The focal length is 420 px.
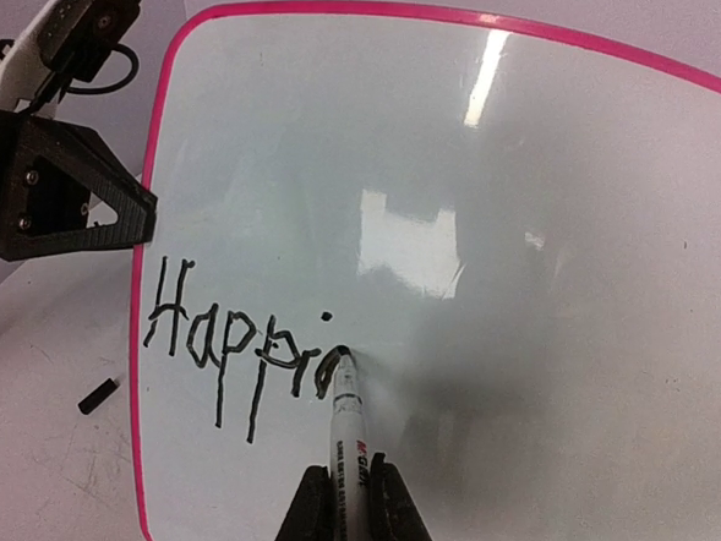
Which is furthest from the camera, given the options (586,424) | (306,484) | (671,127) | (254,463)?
(254,463)

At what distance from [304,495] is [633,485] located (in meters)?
0.127

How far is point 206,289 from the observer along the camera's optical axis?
0.158 metres

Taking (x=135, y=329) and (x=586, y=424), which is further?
(x=135, y=329)

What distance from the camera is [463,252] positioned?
0.128 metres

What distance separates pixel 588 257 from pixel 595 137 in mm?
37

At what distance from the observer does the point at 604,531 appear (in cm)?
12.6

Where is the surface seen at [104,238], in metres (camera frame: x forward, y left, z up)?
(0.156, 0.108, 0.014)

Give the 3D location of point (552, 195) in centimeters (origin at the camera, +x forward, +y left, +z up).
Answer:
(11.7, -5.8, 2.3)

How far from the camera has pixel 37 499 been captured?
246 millimetres

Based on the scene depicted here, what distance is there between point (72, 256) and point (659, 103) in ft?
2.066

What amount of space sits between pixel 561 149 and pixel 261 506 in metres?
0.185

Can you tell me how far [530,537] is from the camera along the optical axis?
0.135 m

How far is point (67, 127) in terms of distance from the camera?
0.160 metres

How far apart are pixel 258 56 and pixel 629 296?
0.495ft

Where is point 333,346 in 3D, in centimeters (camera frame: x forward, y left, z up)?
(14.6, 0.9, -2.7)

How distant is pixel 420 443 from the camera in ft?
0.464

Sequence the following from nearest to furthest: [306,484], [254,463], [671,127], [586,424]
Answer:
[306,484] < [671,127] < [586,424] < [254,463]

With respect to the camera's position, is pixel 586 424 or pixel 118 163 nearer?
pixel 586 424

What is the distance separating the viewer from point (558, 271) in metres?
0.120

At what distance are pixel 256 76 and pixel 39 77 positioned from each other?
0.123m

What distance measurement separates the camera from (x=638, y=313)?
0.114 m

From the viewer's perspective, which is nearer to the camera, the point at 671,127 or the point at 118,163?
the point at 671,127
